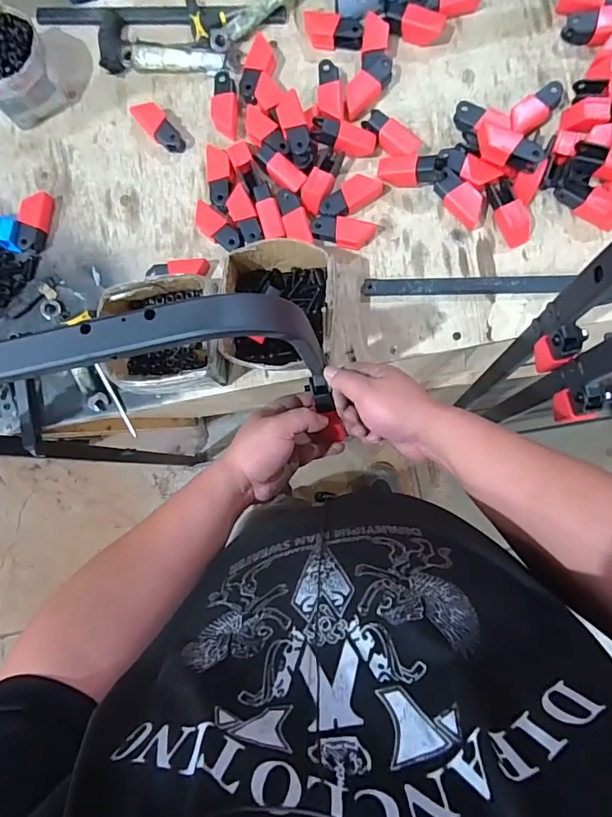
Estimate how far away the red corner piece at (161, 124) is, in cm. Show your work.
Endpoints: (138, 103), (182, 153)
True span ~ 9.4 cm
Span in the image = sqrt((182 - 138)**2 + (153 - 103)**2) = 67 px
Focal length ~ 470 px
Distance = focal length * true span / span in the image = 470 * 9.4 / 67 = 65.9 cm
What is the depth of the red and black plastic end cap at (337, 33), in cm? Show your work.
Endpoints: (304, 29), (363, 33)
True span ~ 8.1 cm
Span in the image = sqrt((363 - 304)**2 + (33 - 29)**2) = 59 px
Distance = focal length * true span / span in the image = 470 * 8.1 / 59 = 64.5 cm
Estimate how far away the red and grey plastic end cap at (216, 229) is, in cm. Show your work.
Endpoints: (195, 212), (242, 245)
True span ~ 8.3 cm
Span in the image = sqrt((242 - 195)**2 + (245 - 212)**2) = 57 px
Distance = focal length * true span / span in the image = 470 * 8.3 / 57 = 68.4 cm
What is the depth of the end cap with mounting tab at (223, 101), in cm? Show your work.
Endpoints: (226, 71), (226, 138)
True span ~ 9.4 cm
Span in the image = 138 - 71 = 67 px
Distance = focal length * true span / span in the image = 470 * 9.4 / 67 = 65.9 cm
